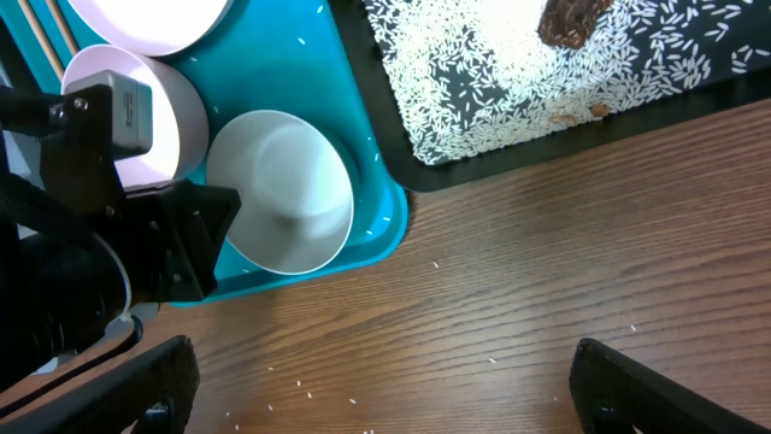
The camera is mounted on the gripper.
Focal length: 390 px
In the photo, the black tray at column 745, row 89 is found to the right of the gripper.
To grasp the teal tray at column 269, row 62, the jaws have to slide left.
The axial distance from the jaws to the teal tray at column 269, row 62 is 245 mm.
